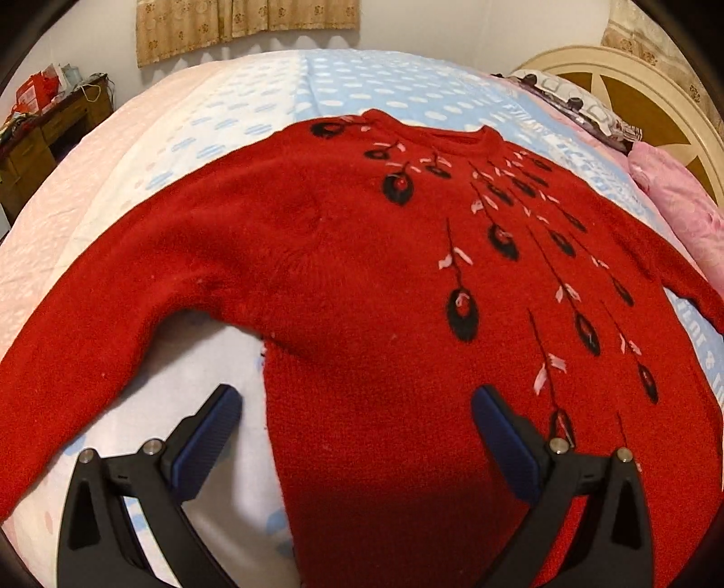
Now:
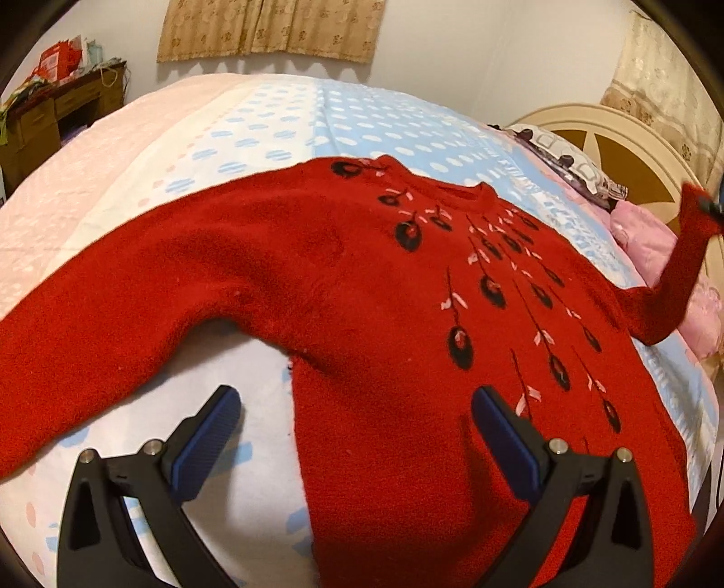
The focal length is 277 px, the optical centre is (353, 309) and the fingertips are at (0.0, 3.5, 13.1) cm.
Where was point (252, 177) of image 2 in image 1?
[228, 156]
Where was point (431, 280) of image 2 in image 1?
[427, 236]
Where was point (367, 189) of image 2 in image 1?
[351, 146]
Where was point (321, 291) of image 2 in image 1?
[296, 264]
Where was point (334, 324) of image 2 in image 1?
[311, 301]
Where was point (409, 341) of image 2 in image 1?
[399, 311]
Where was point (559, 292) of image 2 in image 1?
[581, 239]
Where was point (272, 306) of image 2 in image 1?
[242, 289]
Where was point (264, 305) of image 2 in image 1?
[235, 288]
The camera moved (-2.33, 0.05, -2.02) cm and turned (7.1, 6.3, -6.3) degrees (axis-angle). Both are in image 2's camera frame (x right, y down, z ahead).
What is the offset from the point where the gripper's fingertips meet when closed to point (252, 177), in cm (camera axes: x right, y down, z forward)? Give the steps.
In image 1: (228, 156)
Lens distortion: too large to triangulate
Depth ≈ 21.2 cm
Right of the camera ≈ -8.8 cm
Down from the camera ≈ -11.6 cm
From the fingertips = (right, down, depth) − fingertips = (-8.8, -11.6, 21.2) − (0.0, 3.5, 13.1) = (-8.8, -15.1, 8.1) cm
Between the fingers? no
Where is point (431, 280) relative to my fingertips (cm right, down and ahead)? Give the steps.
In image 1: (427, 236)
Lens distortion: small
Corrected for the turn = (427, 236) rotated by (-7.1, -6.3, 6.3) degrees = (399, 279)
Shift in x = 399 − 431 = -32 px
Pixels from centre = 399 − 353 = 46 px
Depth = (focal length × move right − pixels from centre × move ahead) / shift = (277 × (-2.33) − 46 × (-2.02)) / (-32) = (-645.41 − (-92.92)) / (-32) = -552.49 / (-32) = 17.3 cm
Right of the camera ≈ 5.0 cm
Down from the camera ≈ -1.9 cm
From the fingertips = (right, down, depth) − fingertips = (5.0, -1.9, 17.3) − (0.0, 3.5, 13.1) = (5.0, -5.4, 4.2) cm
Between the fingers? no
